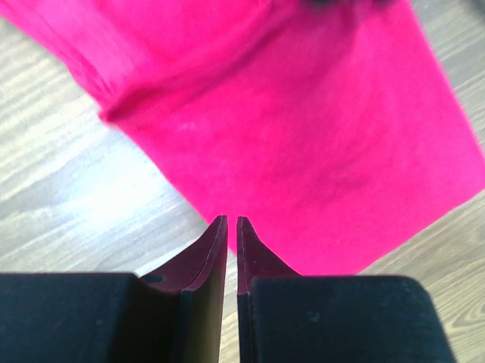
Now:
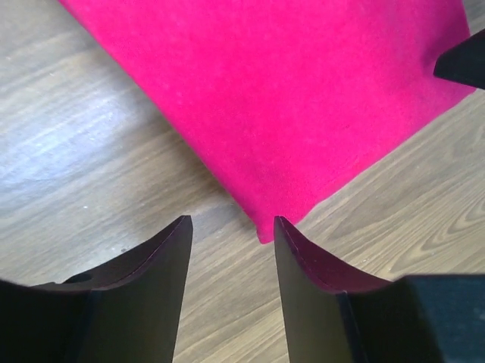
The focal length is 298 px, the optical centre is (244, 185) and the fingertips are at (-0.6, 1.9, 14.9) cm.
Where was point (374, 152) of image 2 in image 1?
[383, 247]
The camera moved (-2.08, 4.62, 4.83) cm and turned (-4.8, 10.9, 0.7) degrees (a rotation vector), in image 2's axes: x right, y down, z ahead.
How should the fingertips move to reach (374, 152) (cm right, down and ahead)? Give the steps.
In image 1: (383, 247)
Lens distortion: small
Corrected for the turn = (383, 247) rotated by (4.8, -10.9, -0.7) degrees = (318, 217)
Disparity in y = 217 - 152 = 65 px
Pixels from centre = 217 - 185 = 32 px
Depth = (focal length × move down - pixels from centre × move ahead) / disparity = (298 × 4.62 - 32 × 4.83) / 65 = (1376.76 - 154.56) / 65 = 1222.2 / 65 = 18.8 cm
Right of the camera = (x - centre x) × depth / focal length = (374 - 244) × 18.8 / 298 = 8.2 cm
Down from the camera = (y - centre y) × depth / focal length = (152 - 185) × 18.8 / 298 = -2.1 cm
Offset = (right, down, depth) - fingertips = (8.2, -2.1, 18.8) - (-0.6, 1.9, 14.9) = (8.8, -4.0, 3.9) cm
Is that point where the fingertips would close? no
